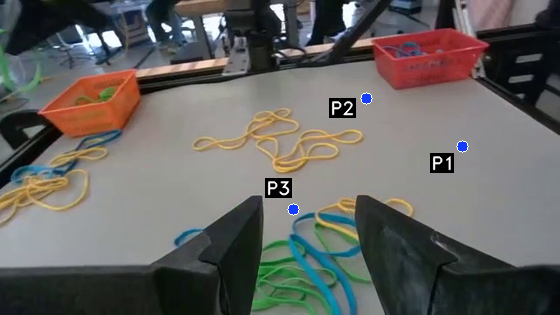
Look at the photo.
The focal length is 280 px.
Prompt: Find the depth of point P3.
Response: 29.2 centimetres

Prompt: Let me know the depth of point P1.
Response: 33.9 centimetres

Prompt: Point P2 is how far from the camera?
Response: 45.9 centimetres

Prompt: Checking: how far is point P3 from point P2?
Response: 25.7 centimetres

